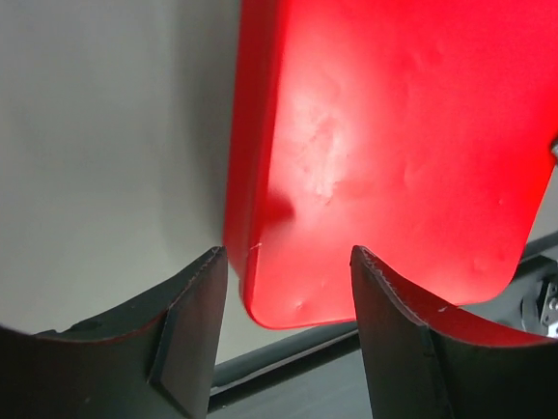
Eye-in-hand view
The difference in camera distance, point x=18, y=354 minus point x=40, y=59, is -119 mm.
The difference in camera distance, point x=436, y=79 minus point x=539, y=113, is -31 mm.
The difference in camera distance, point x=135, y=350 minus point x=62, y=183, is -118 mm.
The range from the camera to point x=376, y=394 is 103 mm.
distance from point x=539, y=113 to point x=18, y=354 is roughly 240 mm
